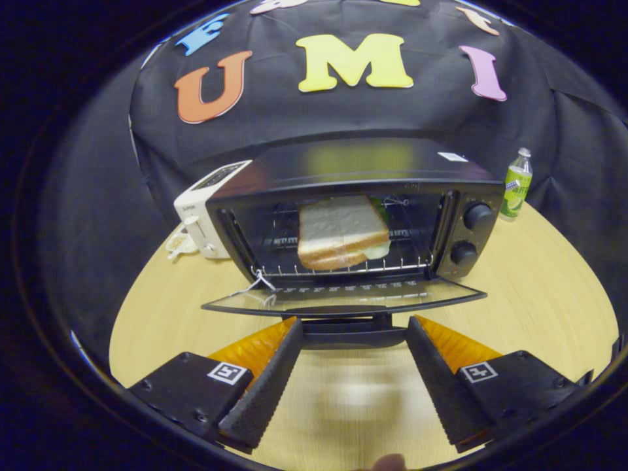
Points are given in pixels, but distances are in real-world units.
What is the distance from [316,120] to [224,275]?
53.5 centimetres

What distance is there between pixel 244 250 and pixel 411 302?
24.4 cm

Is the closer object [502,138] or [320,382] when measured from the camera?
[320,382]

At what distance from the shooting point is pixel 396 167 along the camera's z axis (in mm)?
202

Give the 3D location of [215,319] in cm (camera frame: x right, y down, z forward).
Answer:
(-16.7, 15.0, 29.7)

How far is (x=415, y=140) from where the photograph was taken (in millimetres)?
311

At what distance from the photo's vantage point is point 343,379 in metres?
0.19

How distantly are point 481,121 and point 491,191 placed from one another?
2.121 ft

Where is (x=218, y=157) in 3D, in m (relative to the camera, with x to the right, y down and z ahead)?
(-0.332, -0.295, 0.622)

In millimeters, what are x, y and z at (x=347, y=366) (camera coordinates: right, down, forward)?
(32, 178, 209)

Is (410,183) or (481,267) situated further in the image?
(481,267)

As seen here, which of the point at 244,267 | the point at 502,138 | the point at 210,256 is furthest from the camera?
the point at 502,138

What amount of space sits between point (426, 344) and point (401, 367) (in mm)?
150

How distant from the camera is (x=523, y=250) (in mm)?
279

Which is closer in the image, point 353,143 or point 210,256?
point 353,143

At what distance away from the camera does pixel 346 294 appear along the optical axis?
0.30 meters

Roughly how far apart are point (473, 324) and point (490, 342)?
0.138 ft

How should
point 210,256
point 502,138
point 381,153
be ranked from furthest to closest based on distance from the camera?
point 502,138, point 210,256, point 381,153

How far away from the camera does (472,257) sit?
0.22 m

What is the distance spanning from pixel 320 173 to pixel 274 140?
47.7cm

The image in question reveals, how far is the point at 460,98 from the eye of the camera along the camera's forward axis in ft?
1.44

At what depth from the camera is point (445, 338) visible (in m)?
0.09

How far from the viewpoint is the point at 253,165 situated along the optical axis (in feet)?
0.97
